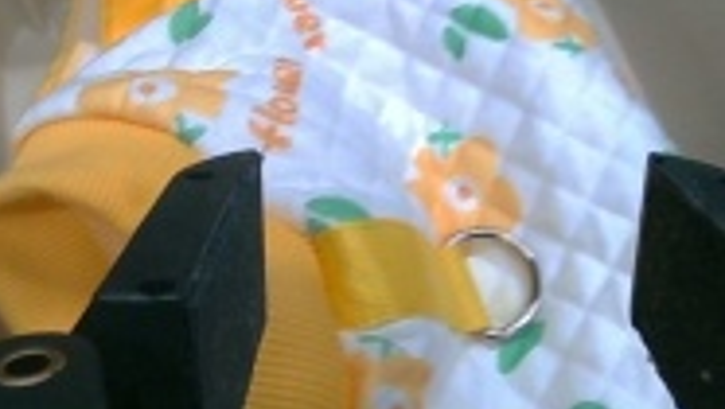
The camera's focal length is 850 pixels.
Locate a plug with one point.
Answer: No plug in view, so I can't say.
Distance of the spot at pixel (x=703, y=270) relative to the quilted flower-print cloth at (x=567, y=235)?
Answer: 99 millimetres.
Would you say the spot at pixel (x=407, y=21) lies more than 400 millimetres from where the camera is? Answer yes or no.
Answer: No.
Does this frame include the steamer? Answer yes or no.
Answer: No.
is the spot at pixel (x=633, y=161) closer than 300 millimetres to the camera
Answer yes or no.
Answer: Yes.
